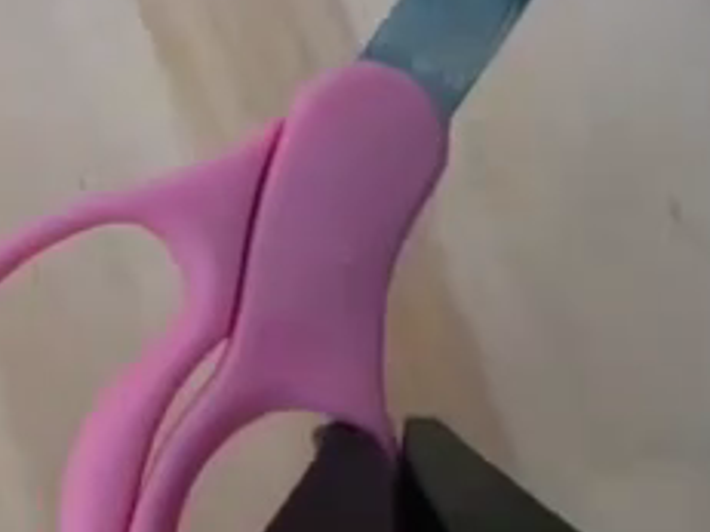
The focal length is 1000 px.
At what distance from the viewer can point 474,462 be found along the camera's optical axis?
0.310 ft

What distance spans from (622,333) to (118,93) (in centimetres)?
9.4

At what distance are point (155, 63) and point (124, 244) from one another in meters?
0.032

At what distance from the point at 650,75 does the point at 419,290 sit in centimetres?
5.3

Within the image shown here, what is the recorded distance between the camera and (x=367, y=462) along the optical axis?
93mm

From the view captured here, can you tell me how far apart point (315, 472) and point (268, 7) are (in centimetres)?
10.5

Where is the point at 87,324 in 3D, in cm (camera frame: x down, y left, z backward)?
(1.0, 4.5, -16.6)

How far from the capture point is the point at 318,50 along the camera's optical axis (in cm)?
17.2

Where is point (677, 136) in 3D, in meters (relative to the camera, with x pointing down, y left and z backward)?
(-0.021, -0.053, -0.170)

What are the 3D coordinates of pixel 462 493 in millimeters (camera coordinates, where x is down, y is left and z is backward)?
(20, -9, -86)

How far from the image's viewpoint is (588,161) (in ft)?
0.555

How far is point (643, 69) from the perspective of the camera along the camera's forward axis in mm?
171

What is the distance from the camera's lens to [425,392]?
16.4 cm

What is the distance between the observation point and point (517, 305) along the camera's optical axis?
16.6 centimetres

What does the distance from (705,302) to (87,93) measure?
110mm

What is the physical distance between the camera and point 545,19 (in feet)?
0.567

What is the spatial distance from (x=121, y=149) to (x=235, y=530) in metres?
0.067

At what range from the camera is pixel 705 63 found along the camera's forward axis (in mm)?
172
